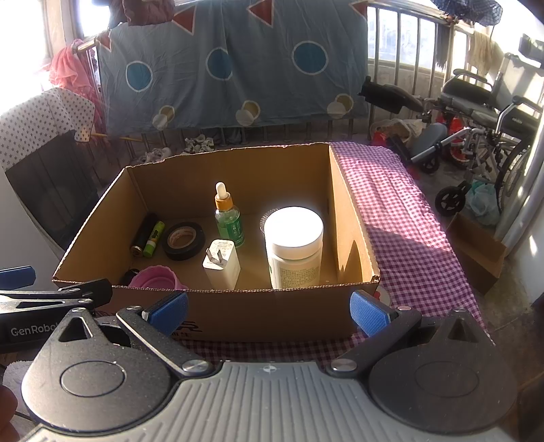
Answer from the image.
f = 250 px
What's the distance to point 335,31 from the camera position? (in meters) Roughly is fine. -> About 1.02 m.
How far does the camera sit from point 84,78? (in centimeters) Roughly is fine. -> About 109 cm.
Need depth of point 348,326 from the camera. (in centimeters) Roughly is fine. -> About 21 cm.
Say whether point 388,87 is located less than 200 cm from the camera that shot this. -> Yes.
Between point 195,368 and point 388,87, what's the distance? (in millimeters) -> About 1145 mm.
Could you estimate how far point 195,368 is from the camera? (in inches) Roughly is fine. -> About 2 in.
